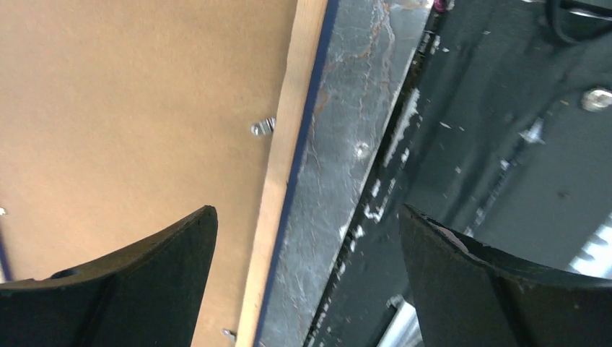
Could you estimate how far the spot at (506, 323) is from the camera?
2.6 inches.
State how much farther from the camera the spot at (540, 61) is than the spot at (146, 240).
1.5 inches.
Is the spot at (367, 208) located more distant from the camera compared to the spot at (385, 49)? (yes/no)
Yes.
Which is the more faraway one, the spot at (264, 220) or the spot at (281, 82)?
The spot at (264, 220).
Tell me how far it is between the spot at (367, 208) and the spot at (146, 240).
5.1 inches.
